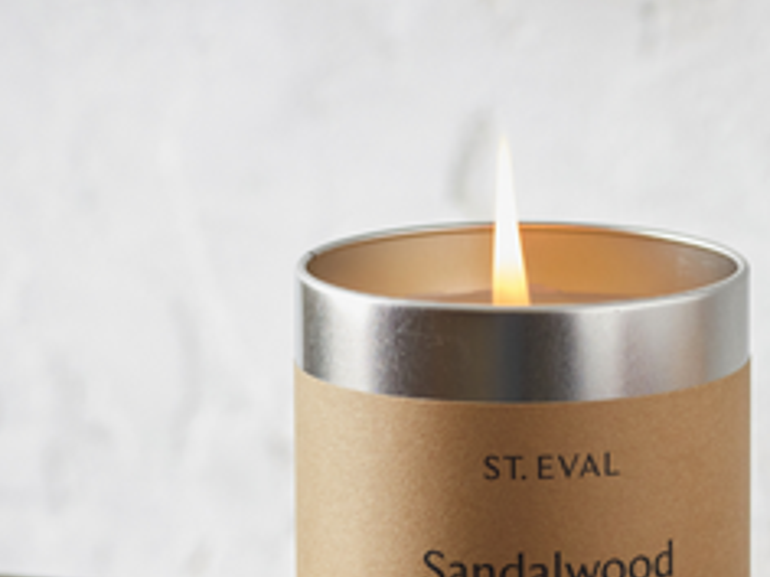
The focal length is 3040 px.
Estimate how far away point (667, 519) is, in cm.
51.1
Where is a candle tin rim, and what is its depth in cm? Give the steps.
Pixel: (523, 330)
Edges: (298, 334), (745, 324)
Apparent span = sqrt((745 - 298)**2 + (334 - 324)**2) = 447 px
Actual span ~ 7.4 cm
Depth = focal length * actual span / apparent span = 3040 * 7.4 / 447 = 50.3 cm
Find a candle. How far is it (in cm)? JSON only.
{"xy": [523, 506], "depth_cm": 50.2}
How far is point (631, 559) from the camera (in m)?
0.51
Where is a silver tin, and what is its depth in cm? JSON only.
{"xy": [523, 360], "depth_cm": 49.9}
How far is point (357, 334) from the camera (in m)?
0.51
